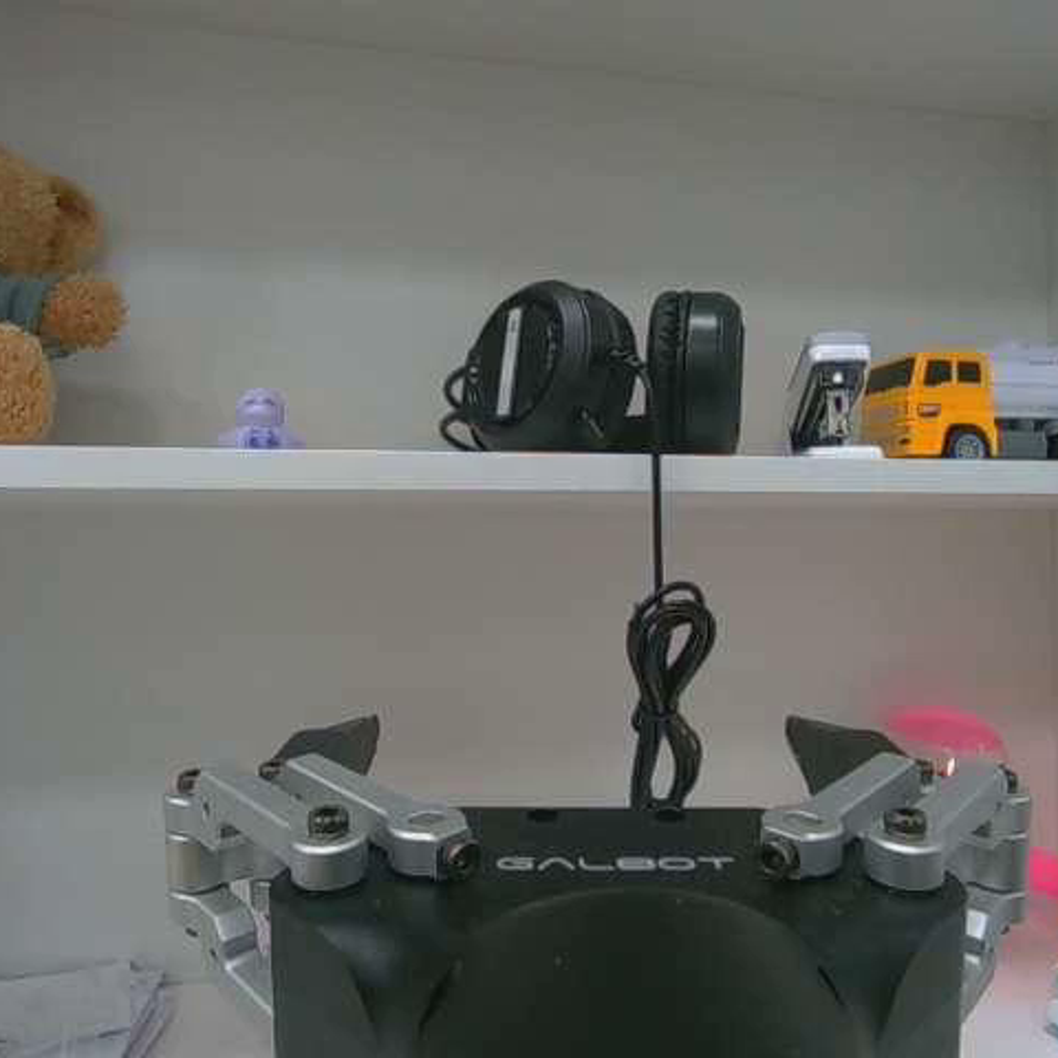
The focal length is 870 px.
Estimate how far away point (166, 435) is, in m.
0.598
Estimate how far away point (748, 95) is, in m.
0.690
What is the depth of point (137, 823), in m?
0.593
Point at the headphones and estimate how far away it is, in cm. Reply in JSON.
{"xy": [545, 380], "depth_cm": 43.7}
